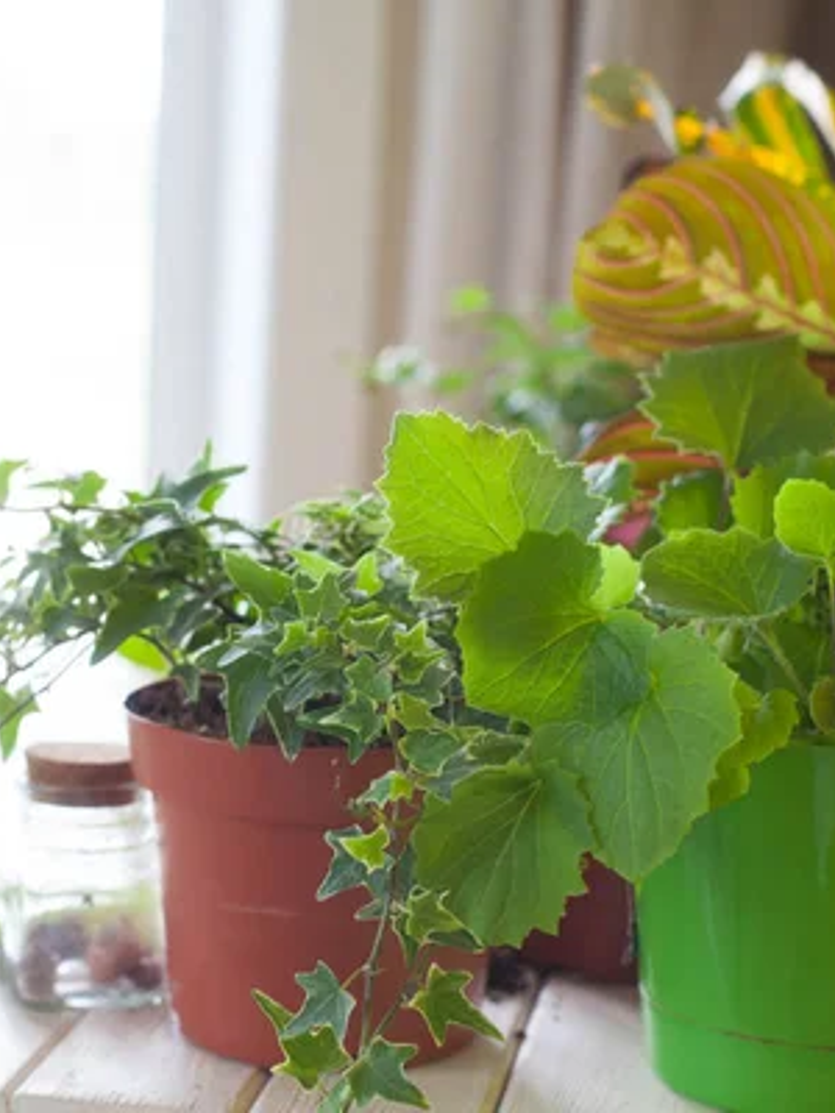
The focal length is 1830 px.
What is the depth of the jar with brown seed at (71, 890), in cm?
71.3
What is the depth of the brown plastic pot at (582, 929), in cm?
72.9
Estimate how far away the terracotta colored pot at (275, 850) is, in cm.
62.6
